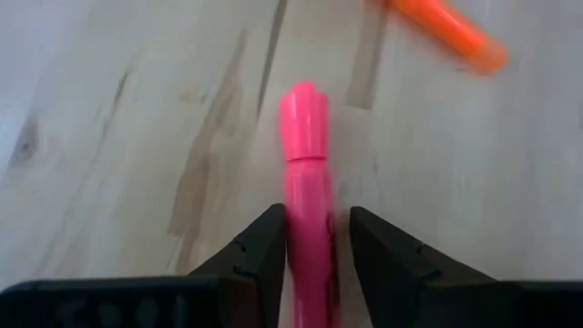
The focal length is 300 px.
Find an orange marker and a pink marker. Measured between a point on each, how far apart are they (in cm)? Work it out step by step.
Orange marker: pixel (447, 27), depth ≈ 11.9 cm
Pink marker: pixel (307, 173), depth ≈ 10.3 cm
Difference across the image ≈ 8.3 cm
Depth difference = 11.9 − 10.3 = 1.6 cm
Total distance = √(difference across the image² + depth difference²) = √(8.3² + 1.6²) = 8.5 cm
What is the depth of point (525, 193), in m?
0.120
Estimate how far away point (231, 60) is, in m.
0.122
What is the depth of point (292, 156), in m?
0.107
